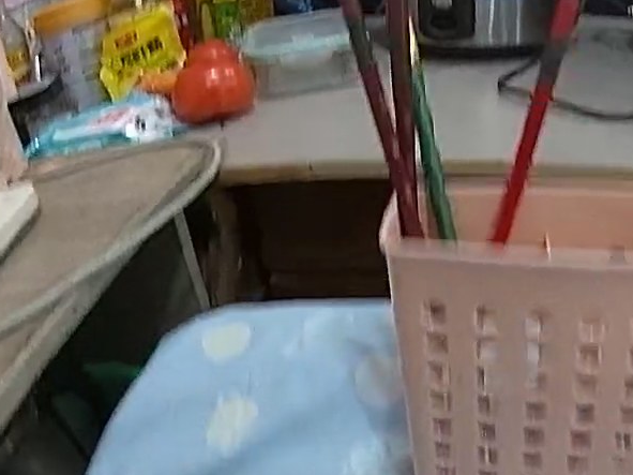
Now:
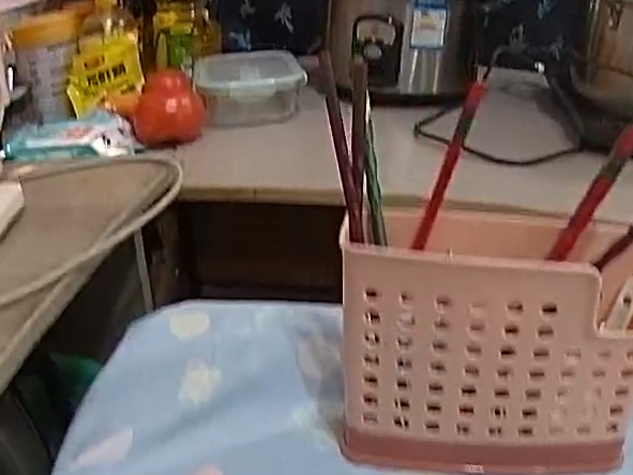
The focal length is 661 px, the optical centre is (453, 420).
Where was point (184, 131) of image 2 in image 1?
[230, 105]
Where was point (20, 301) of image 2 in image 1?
[17, 329]
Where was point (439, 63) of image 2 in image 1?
[520, 9]
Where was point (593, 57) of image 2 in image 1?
out of view
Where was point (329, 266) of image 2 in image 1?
hidden
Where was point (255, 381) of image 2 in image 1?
[300, 415]
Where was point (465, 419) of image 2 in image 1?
[575, 472]
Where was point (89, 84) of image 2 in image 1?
[123, 64]
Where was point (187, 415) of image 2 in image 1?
[215, 465]
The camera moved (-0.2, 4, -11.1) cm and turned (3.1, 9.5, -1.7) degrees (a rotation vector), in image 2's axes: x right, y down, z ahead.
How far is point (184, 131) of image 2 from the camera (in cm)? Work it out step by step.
Same point in image 1: (230, 105)
Lens distortion: too large to triangulate
Estimated depth ≈ 70.9 cm
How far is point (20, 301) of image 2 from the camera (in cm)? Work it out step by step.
Same point in image 1: (17, 329)
Lens distortion: too large to triangulate
Estimated depth ≈ 40.8 cm
